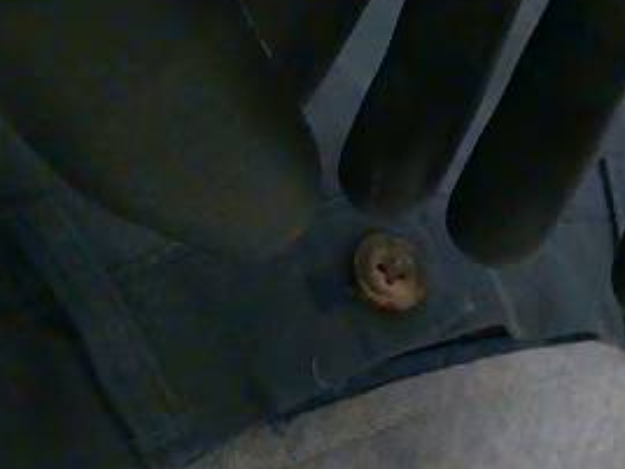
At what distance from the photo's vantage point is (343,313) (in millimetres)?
210

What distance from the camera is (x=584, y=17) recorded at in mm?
127

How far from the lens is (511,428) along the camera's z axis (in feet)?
0.727

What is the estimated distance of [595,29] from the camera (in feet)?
0.415

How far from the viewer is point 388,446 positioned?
0.203 m

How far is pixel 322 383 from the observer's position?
7.88 inches

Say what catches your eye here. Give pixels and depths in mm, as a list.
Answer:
- waistband (413, 467): 203 mm
- brown button (388, 271): 217 mm

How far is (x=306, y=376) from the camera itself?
0.199 m

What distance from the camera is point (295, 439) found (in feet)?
0.638
